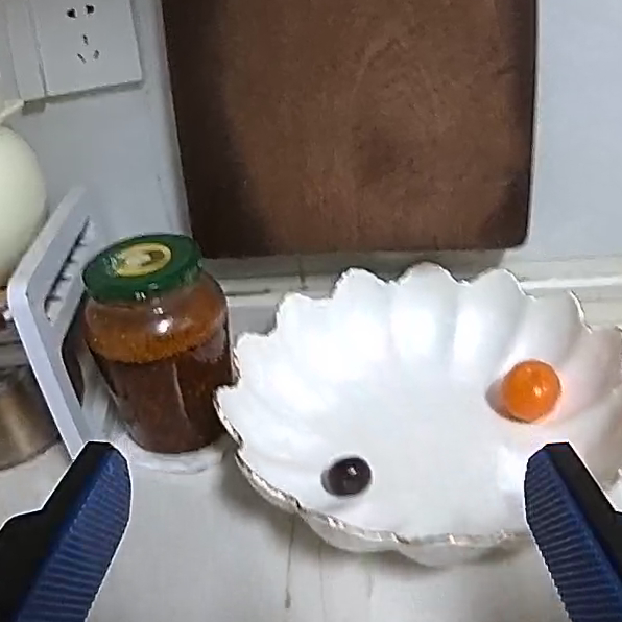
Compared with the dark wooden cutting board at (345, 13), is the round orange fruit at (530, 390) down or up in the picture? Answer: down
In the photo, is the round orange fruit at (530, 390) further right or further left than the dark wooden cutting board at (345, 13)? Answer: right
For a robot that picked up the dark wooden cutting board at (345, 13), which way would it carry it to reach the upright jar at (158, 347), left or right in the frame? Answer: left
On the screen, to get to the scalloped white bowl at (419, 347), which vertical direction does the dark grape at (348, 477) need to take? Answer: up
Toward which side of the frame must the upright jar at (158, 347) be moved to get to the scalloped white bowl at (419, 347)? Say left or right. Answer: right
